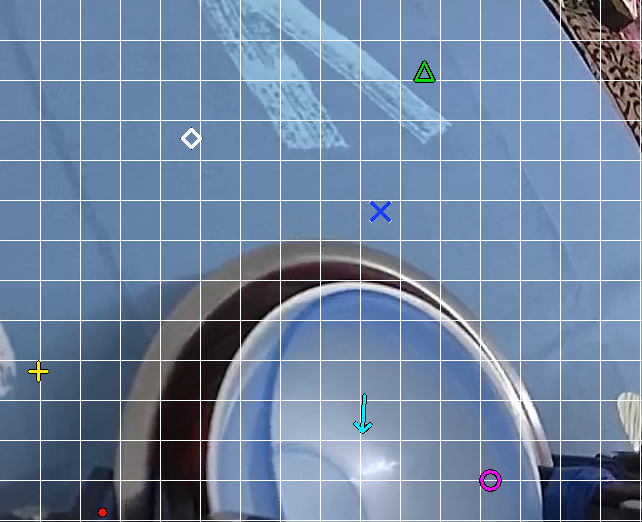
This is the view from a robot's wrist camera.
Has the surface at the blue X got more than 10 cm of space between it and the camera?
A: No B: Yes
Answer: B
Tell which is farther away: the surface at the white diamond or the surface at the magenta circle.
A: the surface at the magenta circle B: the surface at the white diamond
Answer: B
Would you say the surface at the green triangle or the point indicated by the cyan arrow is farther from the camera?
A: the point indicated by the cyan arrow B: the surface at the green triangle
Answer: B
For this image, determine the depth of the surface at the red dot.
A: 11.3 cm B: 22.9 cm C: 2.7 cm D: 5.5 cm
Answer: A
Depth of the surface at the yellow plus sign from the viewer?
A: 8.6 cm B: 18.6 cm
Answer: B
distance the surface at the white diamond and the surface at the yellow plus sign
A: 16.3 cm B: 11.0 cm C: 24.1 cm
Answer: B
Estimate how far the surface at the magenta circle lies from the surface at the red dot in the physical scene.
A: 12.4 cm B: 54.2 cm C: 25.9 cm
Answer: A
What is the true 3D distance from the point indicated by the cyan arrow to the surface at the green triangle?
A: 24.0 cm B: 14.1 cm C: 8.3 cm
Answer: A
